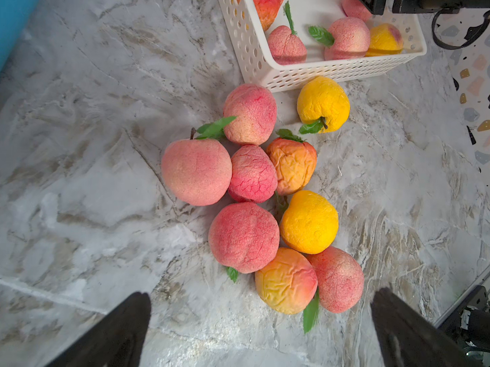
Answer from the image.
If you index the photo as a matrix with rows counted from the top, does the speckled pink peach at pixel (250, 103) sit in an earlier row than the thin green leaf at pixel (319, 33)?
Answer:
no
Is it correct to say that the thin green leaf sits nearer to the camera than the speckled pink peach?
Answer:
no
If this photo were rotated 180 degrees, would the thin green leaf end up right of centre?
Answer:
no
Which of the speckled pink peach or the thin green leaf could a straight wire from the camera reach only using the longer length?
Answer:
the thin green leaf
